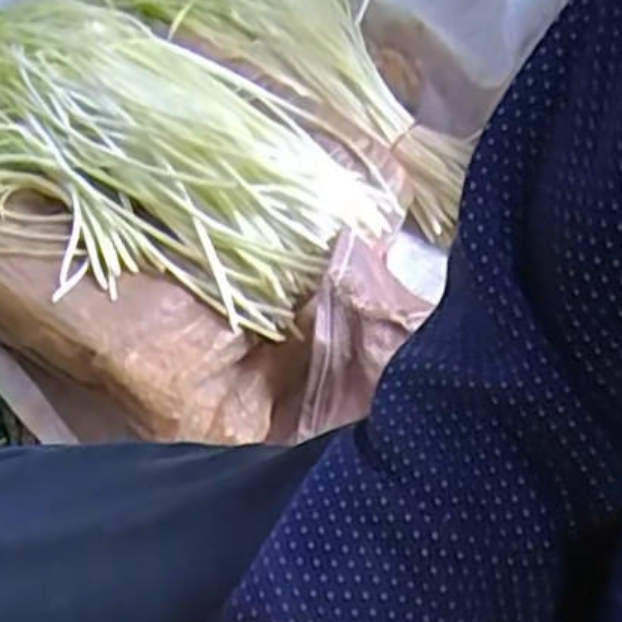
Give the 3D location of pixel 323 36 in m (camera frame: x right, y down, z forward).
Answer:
(0.011, -0.281, 0.999)

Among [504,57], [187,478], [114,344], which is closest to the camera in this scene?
[187,478]

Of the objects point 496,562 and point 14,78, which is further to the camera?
point 14,78

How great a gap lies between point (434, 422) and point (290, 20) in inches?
29.78

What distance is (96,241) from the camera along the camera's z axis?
80.2 cm

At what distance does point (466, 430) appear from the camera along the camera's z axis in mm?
343

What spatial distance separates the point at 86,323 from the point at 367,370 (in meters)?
0.228

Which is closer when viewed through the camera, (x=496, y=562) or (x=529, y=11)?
(x=496, y=562)

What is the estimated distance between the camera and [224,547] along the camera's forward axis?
35.1 cm

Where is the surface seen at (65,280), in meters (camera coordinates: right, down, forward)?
(-0.204, -0.025, 0.777)

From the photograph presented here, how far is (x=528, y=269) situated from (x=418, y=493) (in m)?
0.084

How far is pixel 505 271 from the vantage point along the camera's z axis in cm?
32.7

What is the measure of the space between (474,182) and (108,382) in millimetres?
480

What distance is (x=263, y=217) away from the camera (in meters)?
0.775

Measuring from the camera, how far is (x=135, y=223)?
800mm

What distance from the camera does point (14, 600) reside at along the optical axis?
1.032 ft

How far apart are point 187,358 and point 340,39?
0.423 m

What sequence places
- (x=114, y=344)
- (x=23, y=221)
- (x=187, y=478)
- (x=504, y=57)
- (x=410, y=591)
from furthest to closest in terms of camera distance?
(x=504, y=57) > (x=23, y=221) > (x=114, y=344) > (x=187, y=478) > (x=410, y=591)

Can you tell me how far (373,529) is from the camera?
12.80 inches

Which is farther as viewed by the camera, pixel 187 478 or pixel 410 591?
pixel 187 478

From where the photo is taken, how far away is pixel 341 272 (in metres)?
0.753

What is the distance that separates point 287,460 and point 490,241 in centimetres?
11.8

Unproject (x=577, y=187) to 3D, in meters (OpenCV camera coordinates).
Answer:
(0.083, -0.038, 0.309)
